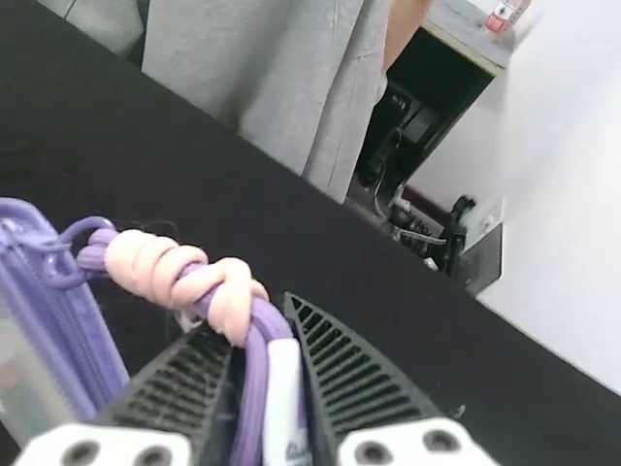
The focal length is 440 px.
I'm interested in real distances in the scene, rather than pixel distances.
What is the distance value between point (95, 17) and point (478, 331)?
2.321ft

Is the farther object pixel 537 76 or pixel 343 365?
pixel 537 76

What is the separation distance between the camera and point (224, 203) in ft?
1.619

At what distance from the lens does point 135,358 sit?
1.136 feet

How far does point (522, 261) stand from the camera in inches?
48.92

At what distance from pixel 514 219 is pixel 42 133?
4.449 ft

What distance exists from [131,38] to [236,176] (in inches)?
13.54

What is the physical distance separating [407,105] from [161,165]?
136.9 centimetres

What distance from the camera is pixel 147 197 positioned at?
0.456m

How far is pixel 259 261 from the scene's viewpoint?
45.9 centimetres

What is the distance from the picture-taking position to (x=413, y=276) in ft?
1.760

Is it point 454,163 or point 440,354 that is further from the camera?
point 454,163

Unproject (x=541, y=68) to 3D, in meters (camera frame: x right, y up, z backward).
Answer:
(0.822, 0.552, -1.524)

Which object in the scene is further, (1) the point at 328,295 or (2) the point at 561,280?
(2) the point at 561,280

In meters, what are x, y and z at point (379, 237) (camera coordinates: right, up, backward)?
(0.097, -0.011, -0.559)

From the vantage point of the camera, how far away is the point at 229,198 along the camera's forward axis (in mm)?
501

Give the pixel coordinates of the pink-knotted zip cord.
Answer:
[174,271]

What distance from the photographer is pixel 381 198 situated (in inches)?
74.11
